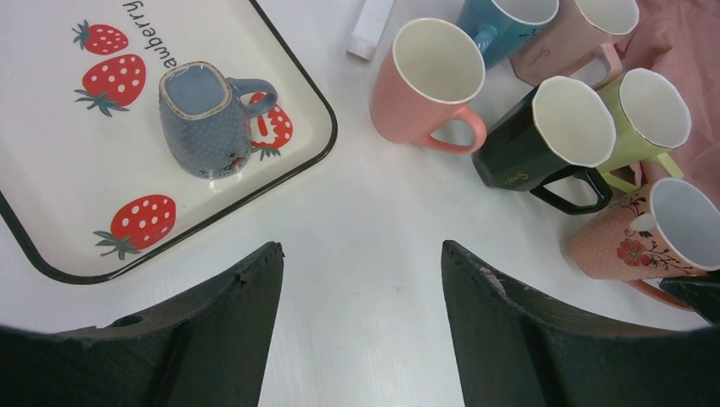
The glossy ceramic pink mug located at <430, 76> stays where it is. Does the strawberry tray located at <104, 203> need to be moved left or right to reach it?
(A) left
(B) right
B
With respect to the image's vertical axis, is the glossy ceramic pink mug located at <430, 76> displaced down or up from the strawberry tray located at <104, 203>?
(A) up
(B) down
A
Which horizontal direction in the frame leads the dark pink handle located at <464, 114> to the blue mug located at <205, 116>?
(A) right
(B) left
B
In this photo, which way must the blue mug located at <205, 116> travel vertically to reach the strawberry tray located at <104, 203>: up or down?
(A) up
(B) down
B
In this gripper camera view, is the glossy ceramic pink mug located at <430, 76> too wide to fit between fingers that open to 5 centimetres?
(A) No
(B) Yes
B
Is the blue mug located at <205, 116> slimmer than 20 centimetres?
(A) No
(B) Yes
B
If the dark pink handle were slid to the strawberry tray located at <104, 203>, which way would it move in the image, down or up?
(A) down
(B) up
A
